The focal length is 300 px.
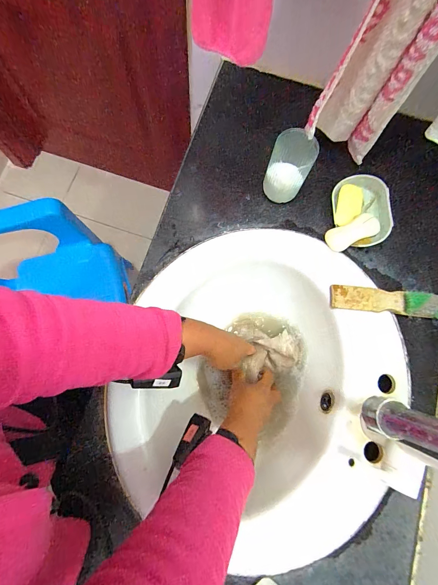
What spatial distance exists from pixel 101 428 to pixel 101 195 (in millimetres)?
1276

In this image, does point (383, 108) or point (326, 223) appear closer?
point (383, 108)

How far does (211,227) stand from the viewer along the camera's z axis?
20.10 inches

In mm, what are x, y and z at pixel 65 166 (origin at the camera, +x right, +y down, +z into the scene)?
(-727, -598, 1402)

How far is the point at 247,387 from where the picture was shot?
50.0 centimetres

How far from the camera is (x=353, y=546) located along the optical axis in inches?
16.63

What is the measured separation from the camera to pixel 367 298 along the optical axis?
469 millimetres

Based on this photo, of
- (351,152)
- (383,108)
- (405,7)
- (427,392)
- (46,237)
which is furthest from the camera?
(46,237)

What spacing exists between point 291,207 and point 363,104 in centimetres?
17.3

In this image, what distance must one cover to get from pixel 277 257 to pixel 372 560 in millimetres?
460

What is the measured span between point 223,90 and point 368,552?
0.798 meters

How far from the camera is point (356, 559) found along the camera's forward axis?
41.9 centimetres

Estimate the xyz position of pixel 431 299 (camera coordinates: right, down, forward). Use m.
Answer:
(0.339, 0.011, 0.471)

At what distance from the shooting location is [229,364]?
459 millimetres

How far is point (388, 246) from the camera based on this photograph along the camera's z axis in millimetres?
525

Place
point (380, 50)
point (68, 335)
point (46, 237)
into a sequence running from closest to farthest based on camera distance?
1. point (68, 335)
2. point (380, 50)
3. point (46, 237)

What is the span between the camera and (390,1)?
1.117 feet

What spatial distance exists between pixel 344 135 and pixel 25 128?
1298 mm

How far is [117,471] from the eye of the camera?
428 mm

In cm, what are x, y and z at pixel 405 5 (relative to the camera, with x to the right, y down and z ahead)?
(20.2, -31.2, 32.1)

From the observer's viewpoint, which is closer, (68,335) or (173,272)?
(68,335)

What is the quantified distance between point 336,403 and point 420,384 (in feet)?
0.467

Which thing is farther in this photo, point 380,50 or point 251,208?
point 251,208
